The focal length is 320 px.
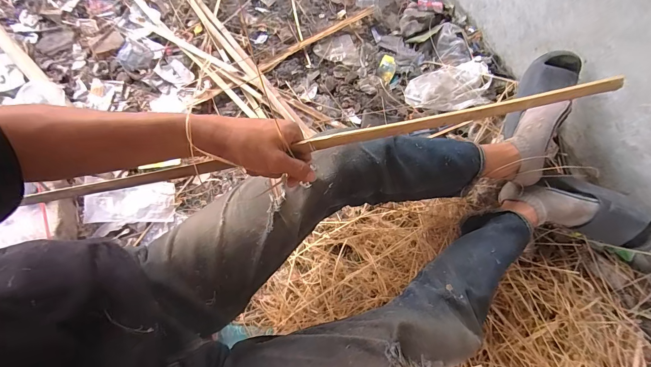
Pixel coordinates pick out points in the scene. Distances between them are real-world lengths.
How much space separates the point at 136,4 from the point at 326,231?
3.070 feet

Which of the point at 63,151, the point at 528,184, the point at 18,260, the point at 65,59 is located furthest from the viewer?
the point at 65,59

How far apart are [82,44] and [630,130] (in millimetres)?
1476

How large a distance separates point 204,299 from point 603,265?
3.000 ft

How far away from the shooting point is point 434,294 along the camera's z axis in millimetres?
530

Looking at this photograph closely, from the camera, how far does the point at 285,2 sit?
1097mm

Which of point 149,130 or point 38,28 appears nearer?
point 149,130

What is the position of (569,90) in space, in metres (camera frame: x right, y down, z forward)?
(0.263, -0.100, 0.350)

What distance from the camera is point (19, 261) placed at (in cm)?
39.5

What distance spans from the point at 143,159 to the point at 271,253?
0.228 meters

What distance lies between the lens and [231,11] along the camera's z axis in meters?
1.064

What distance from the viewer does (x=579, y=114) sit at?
0.839 m

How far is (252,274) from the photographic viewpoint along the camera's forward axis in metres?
0.494

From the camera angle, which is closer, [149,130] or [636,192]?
[149,130]

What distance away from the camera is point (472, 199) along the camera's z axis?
0.821 meters

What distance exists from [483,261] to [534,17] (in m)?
0.717

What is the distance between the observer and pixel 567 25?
815 mm

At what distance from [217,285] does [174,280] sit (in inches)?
2.30

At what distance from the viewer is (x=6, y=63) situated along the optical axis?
911mm

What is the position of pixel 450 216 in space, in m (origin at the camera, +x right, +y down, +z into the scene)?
(0.301, 0.081, 0.785)

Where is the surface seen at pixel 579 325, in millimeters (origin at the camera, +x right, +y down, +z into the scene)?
(565, 315, 721)

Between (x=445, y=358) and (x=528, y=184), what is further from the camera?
(x=528, y=184)

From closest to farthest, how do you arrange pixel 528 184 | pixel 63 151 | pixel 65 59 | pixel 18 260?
pixel 63 151, pixel 18 260, pixel 528 184, pixel 65 59
